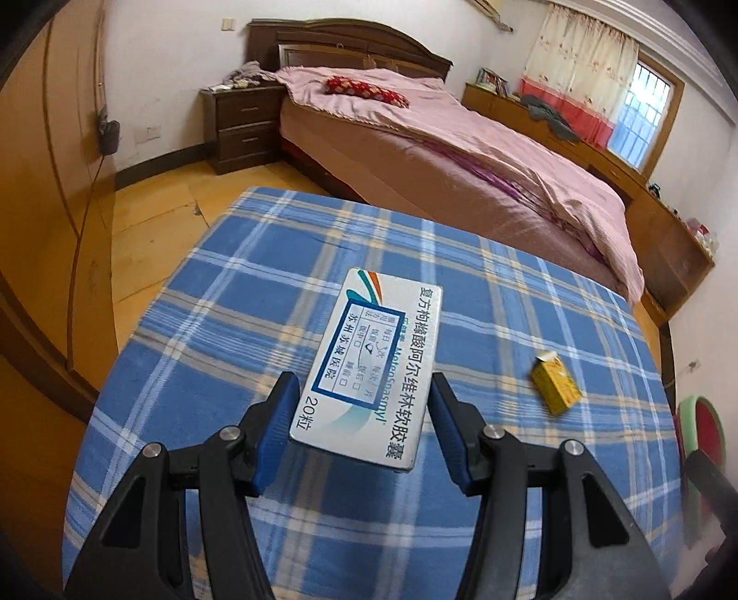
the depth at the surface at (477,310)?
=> 22.0cm.
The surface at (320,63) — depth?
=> 139.7cm.
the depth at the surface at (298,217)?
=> 25.8cm.
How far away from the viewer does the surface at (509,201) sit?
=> 73.5cm.
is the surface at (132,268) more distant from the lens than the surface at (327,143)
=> Nope.
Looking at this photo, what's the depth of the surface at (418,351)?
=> 11.9cm.
